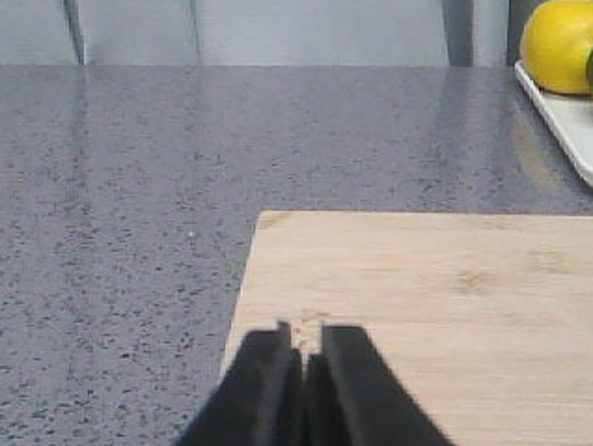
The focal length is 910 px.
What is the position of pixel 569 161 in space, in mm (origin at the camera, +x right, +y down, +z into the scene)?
(148, -33, 493)

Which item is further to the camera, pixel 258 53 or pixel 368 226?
pixel 258 53

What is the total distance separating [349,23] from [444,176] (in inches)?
9.84

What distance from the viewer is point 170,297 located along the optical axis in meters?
0.35

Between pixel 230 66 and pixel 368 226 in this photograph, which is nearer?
pixel 368 226

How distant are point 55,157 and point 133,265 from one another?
155 millimetres

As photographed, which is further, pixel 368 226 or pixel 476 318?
pixel 368 226

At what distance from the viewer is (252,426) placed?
9.3 centimetres

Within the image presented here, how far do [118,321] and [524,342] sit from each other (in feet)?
0.47

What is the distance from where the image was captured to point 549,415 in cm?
26.1

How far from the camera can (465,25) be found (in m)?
0.70

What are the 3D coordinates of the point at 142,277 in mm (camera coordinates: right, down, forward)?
(-61, 21, 367)

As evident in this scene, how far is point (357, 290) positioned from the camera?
0.33 meters

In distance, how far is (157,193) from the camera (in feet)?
1.50

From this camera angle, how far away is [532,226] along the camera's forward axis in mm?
378

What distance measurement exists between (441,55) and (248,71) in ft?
0.48

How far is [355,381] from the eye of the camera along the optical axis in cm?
10.4

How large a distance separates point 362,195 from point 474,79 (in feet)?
0.82

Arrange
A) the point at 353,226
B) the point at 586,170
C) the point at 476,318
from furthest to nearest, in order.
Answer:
the point at 586,170 → the point at 353,226 → the point at 476,318

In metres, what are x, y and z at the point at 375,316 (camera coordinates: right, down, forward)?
(0.027, 0.032, 0.313)

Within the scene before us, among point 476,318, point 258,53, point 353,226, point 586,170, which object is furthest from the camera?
point 258,53

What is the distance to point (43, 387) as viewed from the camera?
0.969 feet

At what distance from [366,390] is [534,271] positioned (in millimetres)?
252
